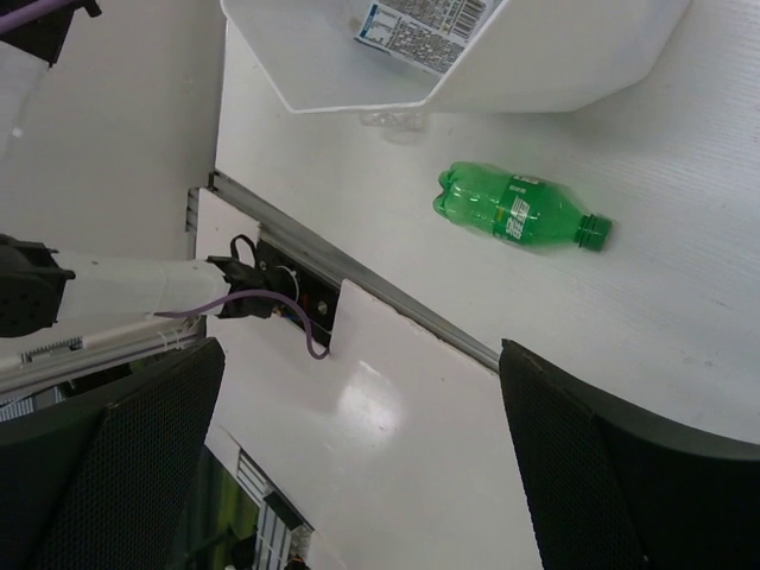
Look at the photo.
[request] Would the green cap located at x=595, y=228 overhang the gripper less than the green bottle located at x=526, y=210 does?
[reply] yes
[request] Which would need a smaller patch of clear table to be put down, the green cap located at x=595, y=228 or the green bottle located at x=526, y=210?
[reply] the green cap
